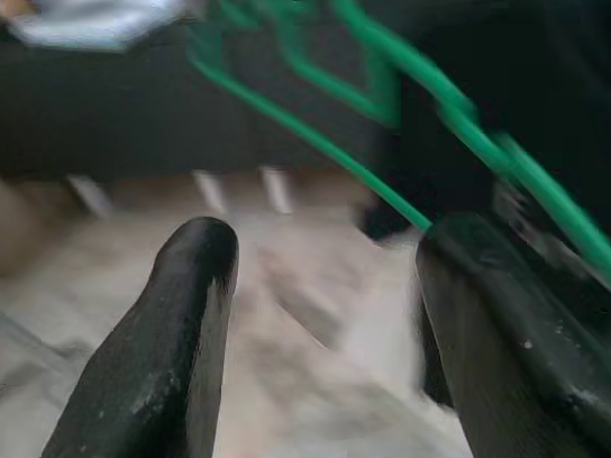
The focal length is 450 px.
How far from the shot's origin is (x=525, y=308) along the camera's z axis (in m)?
0.07

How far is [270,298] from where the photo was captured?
1020 millimetres

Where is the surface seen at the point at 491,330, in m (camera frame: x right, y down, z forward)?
(0.029, 0.016, 0.070)

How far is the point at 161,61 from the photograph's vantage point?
33.95 inches

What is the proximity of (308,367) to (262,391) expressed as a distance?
0.324ft

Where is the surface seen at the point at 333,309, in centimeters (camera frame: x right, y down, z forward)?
(5.9, 17.2, 97.3)

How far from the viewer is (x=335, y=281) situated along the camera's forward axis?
102.5cm

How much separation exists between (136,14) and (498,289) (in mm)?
896

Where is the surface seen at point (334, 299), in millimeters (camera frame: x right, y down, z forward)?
(63, 154, 992)

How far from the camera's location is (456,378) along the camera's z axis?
0.276 feet

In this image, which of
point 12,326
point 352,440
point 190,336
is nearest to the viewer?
point 190,336

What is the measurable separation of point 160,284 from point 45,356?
26.51 inches

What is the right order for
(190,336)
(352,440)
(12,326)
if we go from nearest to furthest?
(190,336) < (12,326) < (352,440)

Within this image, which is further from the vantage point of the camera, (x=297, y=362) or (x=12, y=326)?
(x=297, y=362)

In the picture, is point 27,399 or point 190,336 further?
point 27,399

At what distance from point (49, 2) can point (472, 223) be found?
1112mm

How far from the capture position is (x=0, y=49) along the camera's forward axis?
2.990 ft

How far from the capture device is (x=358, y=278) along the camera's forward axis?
40.15 inches

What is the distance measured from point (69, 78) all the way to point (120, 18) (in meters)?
0.21

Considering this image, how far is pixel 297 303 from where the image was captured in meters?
1.00

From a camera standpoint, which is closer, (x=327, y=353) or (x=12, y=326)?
(x=12, y=326)

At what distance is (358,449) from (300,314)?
295 mm

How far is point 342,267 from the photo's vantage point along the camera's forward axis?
1.05m
